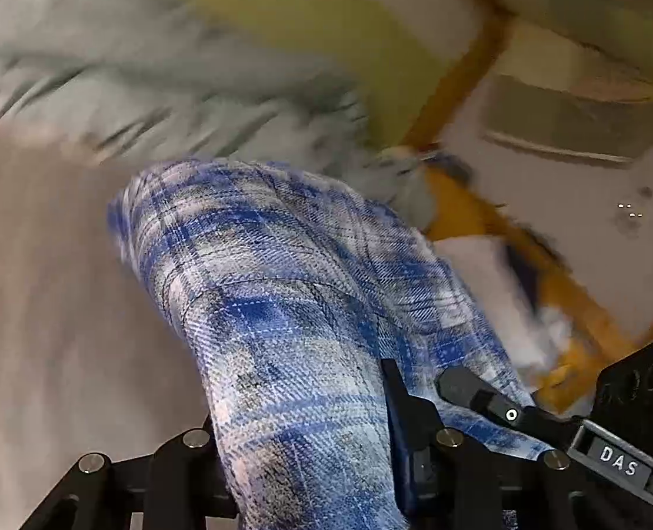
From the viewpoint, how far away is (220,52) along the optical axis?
50.1cm

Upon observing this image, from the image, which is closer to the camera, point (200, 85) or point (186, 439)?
point (186, 439)

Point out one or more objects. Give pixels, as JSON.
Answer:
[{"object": "folded garment", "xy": [287, 325]}]

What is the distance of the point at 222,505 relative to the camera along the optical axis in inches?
2.56

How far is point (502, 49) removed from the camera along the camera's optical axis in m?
1.040

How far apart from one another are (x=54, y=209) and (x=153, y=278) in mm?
315

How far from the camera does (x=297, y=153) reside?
61.6 centimetres

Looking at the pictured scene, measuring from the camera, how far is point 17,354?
17.2 cm

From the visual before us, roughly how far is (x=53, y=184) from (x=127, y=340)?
0.235m

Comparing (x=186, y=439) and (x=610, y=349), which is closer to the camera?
(x=186, y=439)

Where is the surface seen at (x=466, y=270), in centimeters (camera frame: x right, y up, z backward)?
(18.6, -0.7, -45.6)

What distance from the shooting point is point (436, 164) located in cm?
114.6

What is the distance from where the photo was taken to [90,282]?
0.270 metres

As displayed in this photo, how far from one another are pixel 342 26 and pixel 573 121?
711 mm

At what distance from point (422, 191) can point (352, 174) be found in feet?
0.581

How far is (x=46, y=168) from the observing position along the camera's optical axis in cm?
33.3

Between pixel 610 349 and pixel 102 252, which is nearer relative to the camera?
pixel 102 252

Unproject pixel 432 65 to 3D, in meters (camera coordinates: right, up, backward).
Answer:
(0.369, 0.699, -1.090)
